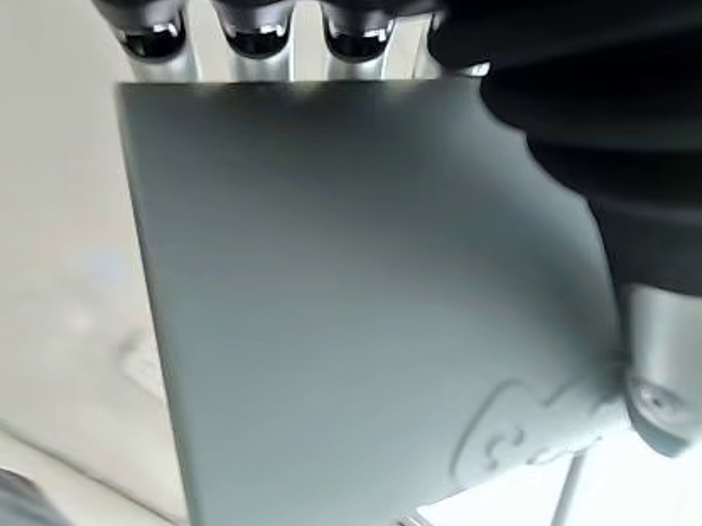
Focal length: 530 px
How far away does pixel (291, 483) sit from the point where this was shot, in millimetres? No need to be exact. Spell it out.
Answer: eighty-one millimetres
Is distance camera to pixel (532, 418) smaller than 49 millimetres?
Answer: no
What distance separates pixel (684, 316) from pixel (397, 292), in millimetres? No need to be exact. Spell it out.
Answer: forty-one millimetres
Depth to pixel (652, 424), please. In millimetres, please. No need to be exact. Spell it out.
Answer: ninety-five millimetres
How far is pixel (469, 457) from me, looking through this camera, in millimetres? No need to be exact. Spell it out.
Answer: ninety-one millimetres
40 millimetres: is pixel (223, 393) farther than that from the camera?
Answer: yes
